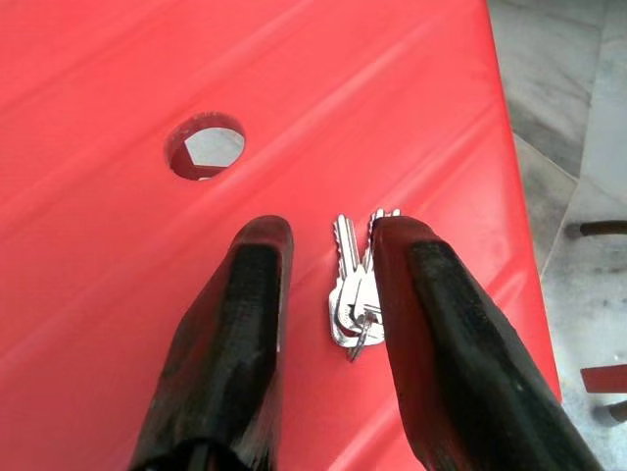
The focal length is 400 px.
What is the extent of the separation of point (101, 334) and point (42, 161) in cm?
6.6

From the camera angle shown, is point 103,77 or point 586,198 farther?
point 586,198

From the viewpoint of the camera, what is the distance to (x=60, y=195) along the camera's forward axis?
0.438ft

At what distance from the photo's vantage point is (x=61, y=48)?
15.5 cm

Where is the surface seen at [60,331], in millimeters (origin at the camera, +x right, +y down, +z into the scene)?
(-74, 30, 118)

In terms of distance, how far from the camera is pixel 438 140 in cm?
15.2

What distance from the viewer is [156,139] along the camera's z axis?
0.144 metres

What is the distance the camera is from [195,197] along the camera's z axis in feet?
0.447

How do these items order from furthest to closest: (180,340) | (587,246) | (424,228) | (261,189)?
(587,246)
(261,189)
(424,228)
(180,340)

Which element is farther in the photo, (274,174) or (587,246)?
(587,246)

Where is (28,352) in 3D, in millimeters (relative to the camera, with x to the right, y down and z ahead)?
(-81, 35, 115)

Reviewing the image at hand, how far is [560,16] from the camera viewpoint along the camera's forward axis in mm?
799

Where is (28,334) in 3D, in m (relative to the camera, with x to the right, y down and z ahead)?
(-0.082, 0.030, 0.117)

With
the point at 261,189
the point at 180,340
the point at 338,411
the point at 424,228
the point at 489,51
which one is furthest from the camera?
the point at 489,51

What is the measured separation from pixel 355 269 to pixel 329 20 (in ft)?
0.362

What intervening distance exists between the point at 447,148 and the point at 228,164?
0.083 metres

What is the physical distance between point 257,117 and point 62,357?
10.2 centimetres

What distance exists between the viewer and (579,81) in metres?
0.738

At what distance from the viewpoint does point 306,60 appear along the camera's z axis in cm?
16.0

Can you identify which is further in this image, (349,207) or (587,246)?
(587,246)

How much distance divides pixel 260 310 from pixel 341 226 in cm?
7.8

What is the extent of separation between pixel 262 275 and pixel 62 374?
0.283ft

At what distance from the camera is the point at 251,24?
0.164 metres
